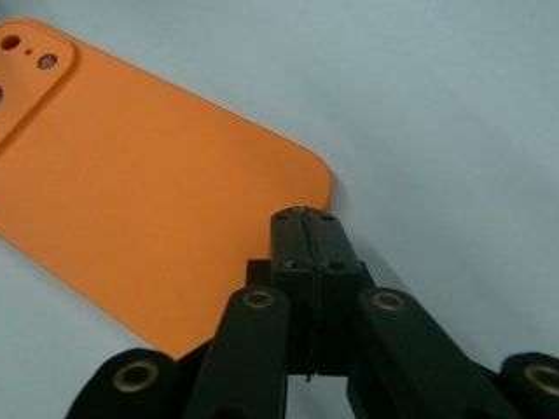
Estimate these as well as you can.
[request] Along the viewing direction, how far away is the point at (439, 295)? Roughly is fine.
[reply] Around 12 cm
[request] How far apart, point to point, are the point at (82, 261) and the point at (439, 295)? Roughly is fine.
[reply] Around 11 cm
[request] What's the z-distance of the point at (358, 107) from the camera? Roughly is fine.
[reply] Around 14 cm
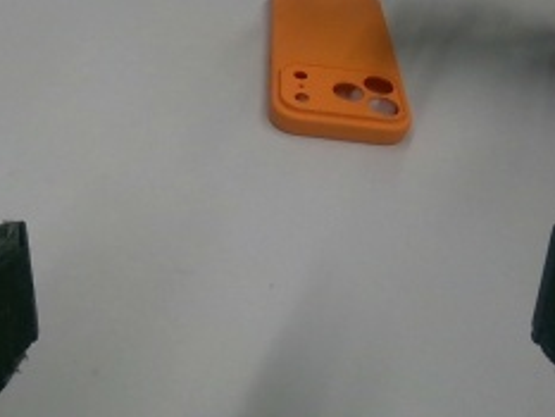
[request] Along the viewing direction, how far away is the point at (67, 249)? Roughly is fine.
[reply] Around 20 cm
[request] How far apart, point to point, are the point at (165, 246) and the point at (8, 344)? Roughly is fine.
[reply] Around 14 cm
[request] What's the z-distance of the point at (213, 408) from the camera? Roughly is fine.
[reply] Around 17 cm
